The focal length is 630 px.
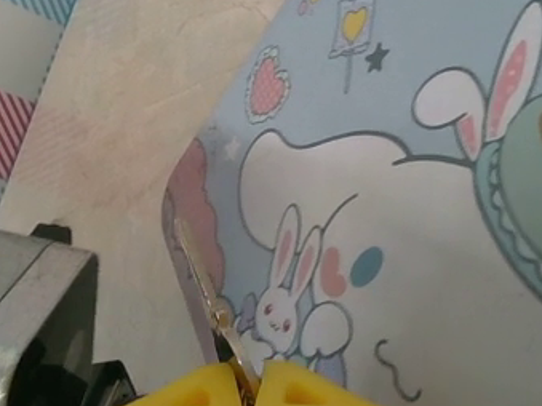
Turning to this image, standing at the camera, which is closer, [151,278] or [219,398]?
[219,398]

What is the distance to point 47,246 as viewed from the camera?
12.7cm

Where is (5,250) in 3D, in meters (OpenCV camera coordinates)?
(-0.053, 0.009, 0.122)

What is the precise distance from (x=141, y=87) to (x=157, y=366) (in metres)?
0.188

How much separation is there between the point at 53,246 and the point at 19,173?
47.3 centimetres

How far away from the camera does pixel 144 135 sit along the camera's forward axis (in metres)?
0.376

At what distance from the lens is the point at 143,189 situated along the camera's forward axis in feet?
1.173

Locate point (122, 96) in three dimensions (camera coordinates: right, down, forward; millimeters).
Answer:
(-102, -73, 421)

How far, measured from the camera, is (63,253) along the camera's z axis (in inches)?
4.97

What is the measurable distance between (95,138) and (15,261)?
0.330 metres

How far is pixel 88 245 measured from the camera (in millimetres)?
395

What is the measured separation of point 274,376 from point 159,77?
1.051 ft

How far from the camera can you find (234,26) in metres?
0.327

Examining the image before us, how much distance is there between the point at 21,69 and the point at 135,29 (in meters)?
0.254

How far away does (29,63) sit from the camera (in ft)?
2.084

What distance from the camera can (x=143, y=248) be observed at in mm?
337

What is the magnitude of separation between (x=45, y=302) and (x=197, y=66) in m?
0.251

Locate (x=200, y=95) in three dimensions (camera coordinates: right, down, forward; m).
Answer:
(-0.038, -0.058, 0.334)

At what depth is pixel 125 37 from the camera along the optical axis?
44.8cm
